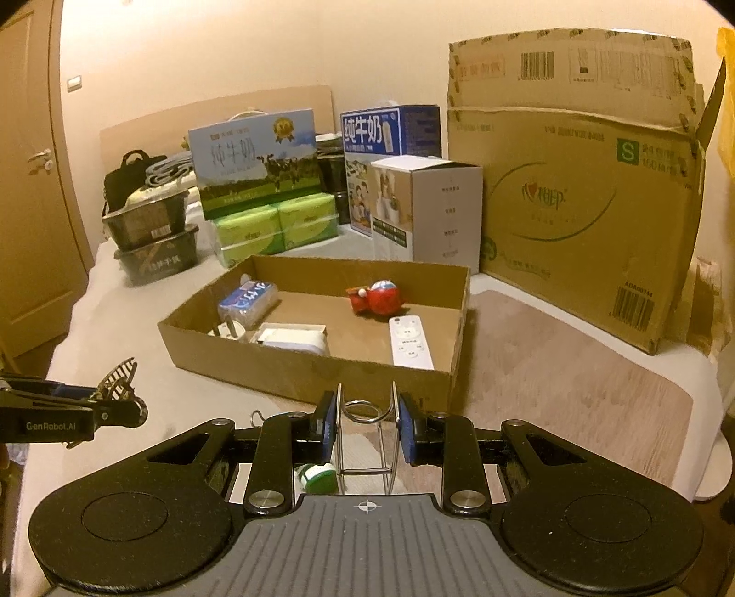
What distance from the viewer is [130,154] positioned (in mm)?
1244

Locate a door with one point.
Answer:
[32,183]

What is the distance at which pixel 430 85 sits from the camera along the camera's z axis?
1.164 m

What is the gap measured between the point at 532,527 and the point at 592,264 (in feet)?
1.416

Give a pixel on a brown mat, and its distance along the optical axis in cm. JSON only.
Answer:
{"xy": [573, 381], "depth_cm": 31.8}

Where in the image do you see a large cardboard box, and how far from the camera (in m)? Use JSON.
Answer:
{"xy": [579, 202], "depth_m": 0.356}

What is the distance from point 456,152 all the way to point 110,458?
24.99 inches

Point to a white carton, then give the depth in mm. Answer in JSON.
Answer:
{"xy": [426, 211], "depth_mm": 457}

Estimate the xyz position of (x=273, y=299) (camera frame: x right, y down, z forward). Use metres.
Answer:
(-0.138, -0.027, 0.493)

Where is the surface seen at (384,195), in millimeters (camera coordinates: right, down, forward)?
(27, -185, 497)

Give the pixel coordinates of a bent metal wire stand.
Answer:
[366,471]

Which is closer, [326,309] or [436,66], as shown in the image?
[326,309]

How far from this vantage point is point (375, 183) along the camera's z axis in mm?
508

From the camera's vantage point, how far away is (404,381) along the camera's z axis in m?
0.271

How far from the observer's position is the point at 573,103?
30.3 centimetres

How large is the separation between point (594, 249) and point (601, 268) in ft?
0.084

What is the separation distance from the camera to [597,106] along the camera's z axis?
27.6 cm

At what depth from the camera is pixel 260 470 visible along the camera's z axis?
0.067 metres

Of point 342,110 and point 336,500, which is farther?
point 342,110

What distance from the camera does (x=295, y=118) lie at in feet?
2.094

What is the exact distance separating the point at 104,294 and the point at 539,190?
86.8 centimetres
